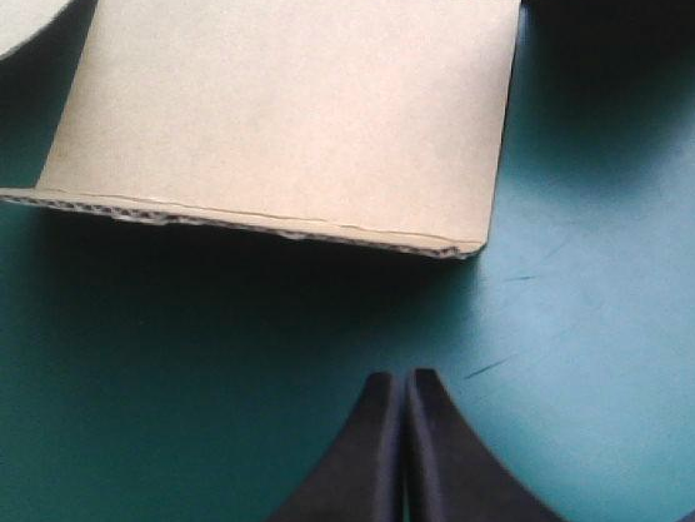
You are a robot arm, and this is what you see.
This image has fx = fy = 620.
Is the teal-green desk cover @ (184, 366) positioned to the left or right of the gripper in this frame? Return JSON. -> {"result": "left"}
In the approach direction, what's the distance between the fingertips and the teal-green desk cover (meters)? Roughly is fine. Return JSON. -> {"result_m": 0.09}
